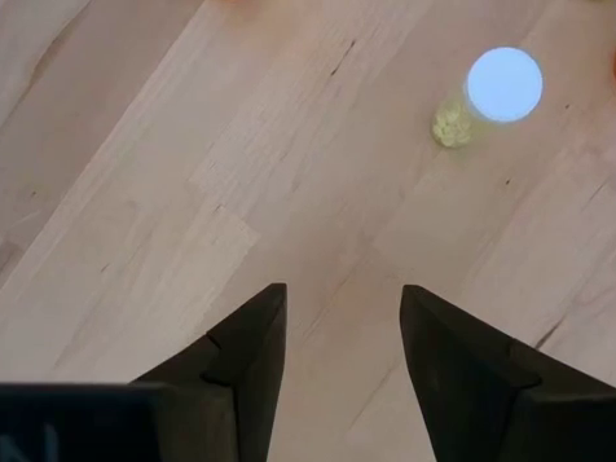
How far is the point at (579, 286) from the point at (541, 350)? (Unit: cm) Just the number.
3.7

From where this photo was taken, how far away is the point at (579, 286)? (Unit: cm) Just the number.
21.0

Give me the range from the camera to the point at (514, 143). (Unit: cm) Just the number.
20.9

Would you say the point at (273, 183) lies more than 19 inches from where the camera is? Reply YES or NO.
NO.

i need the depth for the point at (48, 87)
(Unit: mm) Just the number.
214

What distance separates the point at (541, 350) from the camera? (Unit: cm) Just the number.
21.1

